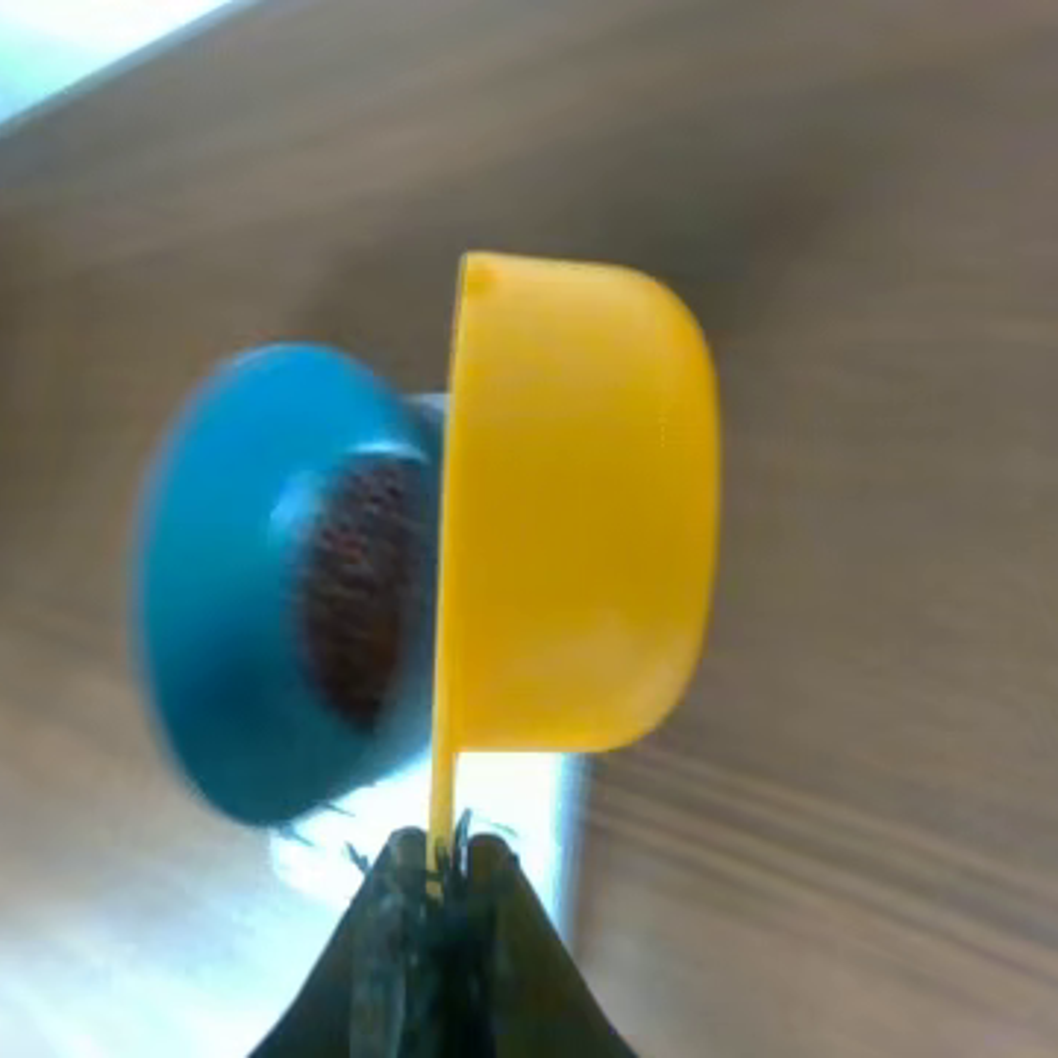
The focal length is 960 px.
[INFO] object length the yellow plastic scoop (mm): 58
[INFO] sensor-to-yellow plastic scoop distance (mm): 102
